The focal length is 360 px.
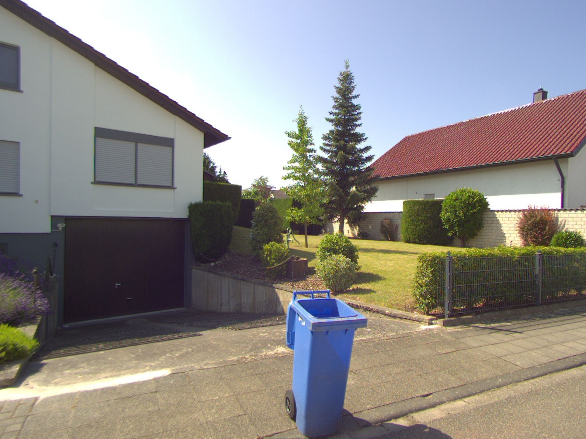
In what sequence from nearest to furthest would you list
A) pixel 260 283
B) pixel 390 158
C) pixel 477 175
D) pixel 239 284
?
pixel 260 283
pixel 239 284
pixel 477 175
pixel 390 158

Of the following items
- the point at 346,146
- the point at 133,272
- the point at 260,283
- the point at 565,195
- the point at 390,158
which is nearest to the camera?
the point at 260,283

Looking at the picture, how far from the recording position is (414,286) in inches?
247

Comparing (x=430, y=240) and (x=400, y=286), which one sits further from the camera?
(x=430, y=240)

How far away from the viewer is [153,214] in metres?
12.1

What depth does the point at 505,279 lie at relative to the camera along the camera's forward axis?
21.4 ft

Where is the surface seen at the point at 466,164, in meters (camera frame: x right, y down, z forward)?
(9.04, -2.79, 18.77)

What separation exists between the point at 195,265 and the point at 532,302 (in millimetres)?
9674

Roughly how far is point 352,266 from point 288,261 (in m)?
1.88

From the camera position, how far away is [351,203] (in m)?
22.0

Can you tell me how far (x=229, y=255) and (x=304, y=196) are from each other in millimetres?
3621

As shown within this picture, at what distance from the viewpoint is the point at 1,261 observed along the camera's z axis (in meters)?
6.98

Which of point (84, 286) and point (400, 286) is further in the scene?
point (84, 286)

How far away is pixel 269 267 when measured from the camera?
9494 millimetres

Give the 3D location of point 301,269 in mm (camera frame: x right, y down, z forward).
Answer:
(234, 1285, 9709)

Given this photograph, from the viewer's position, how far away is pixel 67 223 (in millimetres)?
11017

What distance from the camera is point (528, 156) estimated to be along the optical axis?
16.1 metres

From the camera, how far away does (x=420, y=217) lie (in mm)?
16939

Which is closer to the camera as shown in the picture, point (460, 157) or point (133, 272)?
point (133, 272)

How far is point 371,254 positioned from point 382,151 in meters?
19.4

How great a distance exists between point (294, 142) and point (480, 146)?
1151cm

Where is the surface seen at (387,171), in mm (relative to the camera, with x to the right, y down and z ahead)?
(6420, -3181, 24516)

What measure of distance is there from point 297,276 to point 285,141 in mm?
7179
